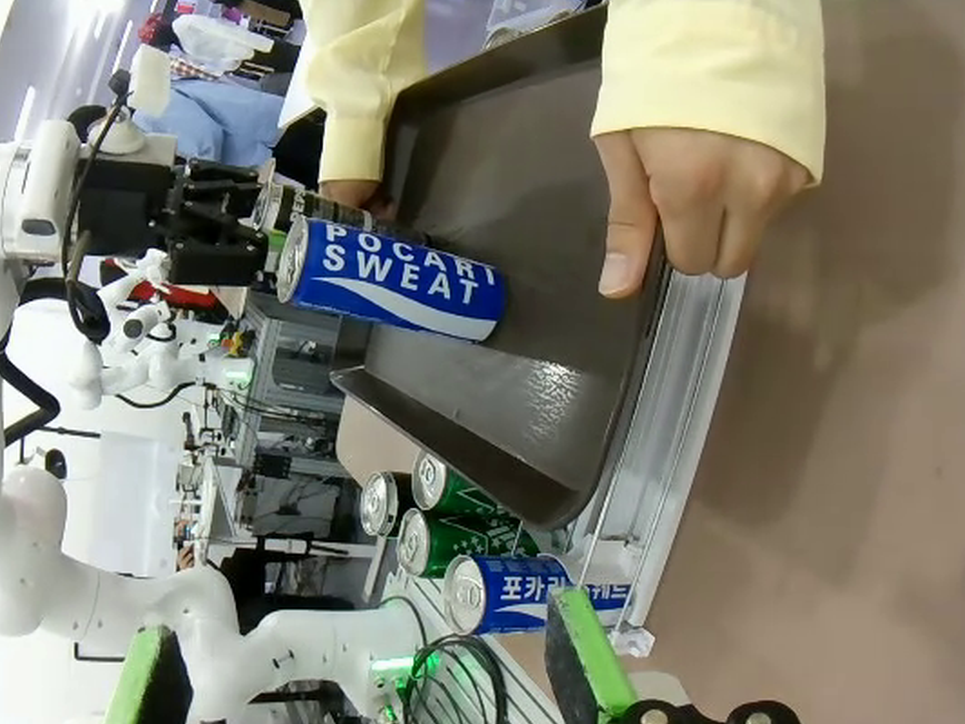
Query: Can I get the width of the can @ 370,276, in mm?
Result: Maybe 50 mm.
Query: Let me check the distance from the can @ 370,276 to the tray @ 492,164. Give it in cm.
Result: I'd say 15.1 cm.
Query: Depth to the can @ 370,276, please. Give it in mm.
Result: It's roughly 377 mm from the lens.
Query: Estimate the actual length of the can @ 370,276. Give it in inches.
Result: That's around 5.7 in.
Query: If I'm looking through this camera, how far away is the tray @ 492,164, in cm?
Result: Around 44.7 cm.
